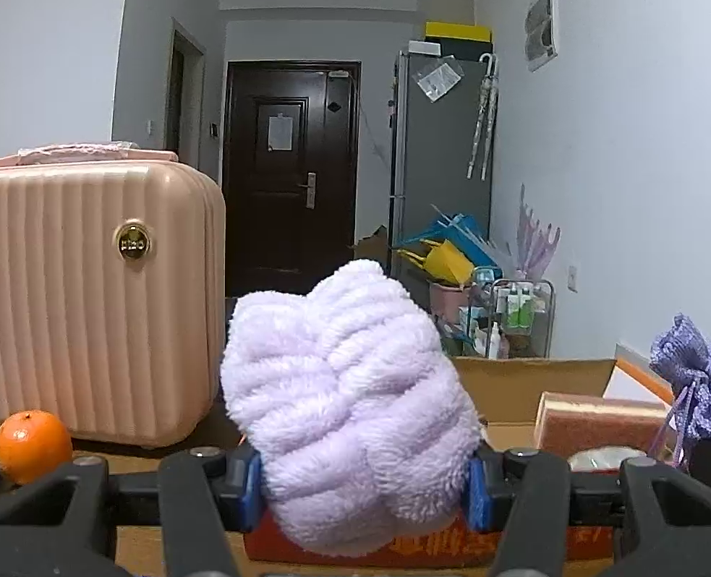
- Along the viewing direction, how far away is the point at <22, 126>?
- 2.343 m.
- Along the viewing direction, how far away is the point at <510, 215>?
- 2.560 m.
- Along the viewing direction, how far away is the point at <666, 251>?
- 1.197 m.
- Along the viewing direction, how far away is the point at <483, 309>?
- 2.136 m.
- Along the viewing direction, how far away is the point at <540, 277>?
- 2.129 m.
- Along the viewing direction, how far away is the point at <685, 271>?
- 1.107 m.
